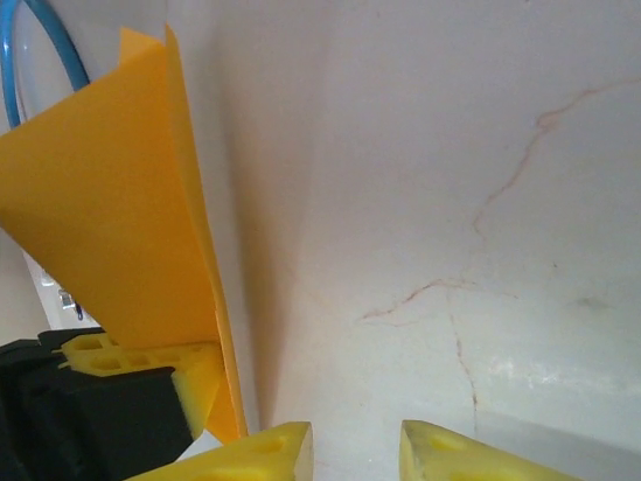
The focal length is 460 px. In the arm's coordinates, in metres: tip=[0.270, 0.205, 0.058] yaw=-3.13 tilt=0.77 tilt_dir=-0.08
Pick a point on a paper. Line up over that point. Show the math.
Paper: at (96, 222)
Where the gripper would land: (477, 355)
Offset right in the image ≈ -0.124 m
Offset up in the image ≈ 0.023 m
Image right, in the arm's axes = (cos(yaw), sin(yaw)) = (cos(-3.13), sin(-3.13)) = (-1.000, -0.012)
Image up, in the arm's axes = (-sin(yaw), cos(yaw)) = (0.012, -1.000)
Move = offset right × image right + offset up × image up = -0.124 × (-1.000, -0.012) + 0.023 × (0.012, -1.000) = (0.124, -0.022) m
New position = tip + move = (0.270, 0.205) + (0.124, -0.022) = (0.394, 0.183) m
Length of the move = √(0.124² + (-0.022)²) = 0.126 m
Already lined up (within 0.02 m)? 0.126 ≥ 0.02, so no
